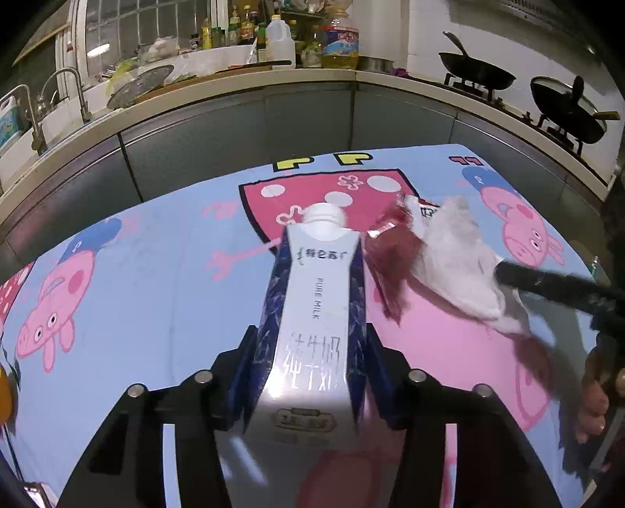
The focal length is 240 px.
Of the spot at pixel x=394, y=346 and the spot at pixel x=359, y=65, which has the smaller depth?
The spot at pixel x=394, y=346 is nearer the lens.
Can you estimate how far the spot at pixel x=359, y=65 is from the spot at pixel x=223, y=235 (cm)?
It's about 113.5 cm.
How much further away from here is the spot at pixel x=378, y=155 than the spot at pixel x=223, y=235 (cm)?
Looks like 11.0 cm.
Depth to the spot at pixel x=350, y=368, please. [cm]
It's 8.9 cm away.
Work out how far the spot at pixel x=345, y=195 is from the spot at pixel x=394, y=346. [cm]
About 16.3 cm, straight-line.
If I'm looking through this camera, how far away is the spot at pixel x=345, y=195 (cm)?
I'd say 24.3 cm.
